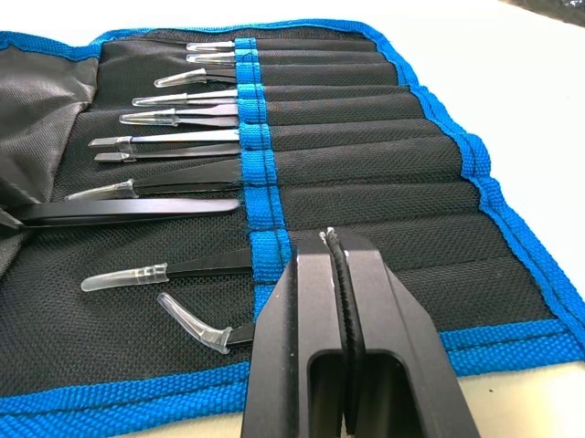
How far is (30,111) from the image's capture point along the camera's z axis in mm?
160

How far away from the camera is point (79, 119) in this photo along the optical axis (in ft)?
0.531

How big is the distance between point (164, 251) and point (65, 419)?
0.051 meters

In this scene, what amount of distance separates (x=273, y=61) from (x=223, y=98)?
4.5cm

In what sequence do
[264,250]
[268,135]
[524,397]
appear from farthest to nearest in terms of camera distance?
1. [268,135]
2. [264,250]
3. [524,397]

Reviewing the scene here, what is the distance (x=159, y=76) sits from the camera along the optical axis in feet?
0.612

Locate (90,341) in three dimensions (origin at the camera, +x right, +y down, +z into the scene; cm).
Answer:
(-5.6, 3.4, 9.9)

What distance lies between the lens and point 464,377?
0.093 metres

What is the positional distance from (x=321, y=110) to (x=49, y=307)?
0.131 m

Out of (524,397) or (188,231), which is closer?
(524,397)

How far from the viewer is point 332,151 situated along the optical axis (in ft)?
0.482

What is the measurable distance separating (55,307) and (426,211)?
0.406 ft

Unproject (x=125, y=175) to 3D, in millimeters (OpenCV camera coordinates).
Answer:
(-65, -17, 140)

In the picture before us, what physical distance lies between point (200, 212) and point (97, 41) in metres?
0.151

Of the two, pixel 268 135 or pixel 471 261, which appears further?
pixel 268 135

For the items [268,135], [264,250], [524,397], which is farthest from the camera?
[268,135]

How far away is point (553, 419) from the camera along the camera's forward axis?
86 mm

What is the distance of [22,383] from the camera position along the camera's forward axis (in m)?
0.091

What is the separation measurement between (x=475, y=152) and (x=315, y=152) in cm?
6.3

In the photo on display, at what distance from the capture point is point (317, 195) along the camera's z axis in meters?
0.132

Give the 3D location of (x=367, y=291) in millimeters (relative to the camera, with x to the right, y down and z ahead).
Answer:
(14, 14, 67)

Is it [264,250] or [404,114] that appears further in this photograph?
[404,114]

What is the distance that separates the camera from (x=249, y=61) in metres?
0.195
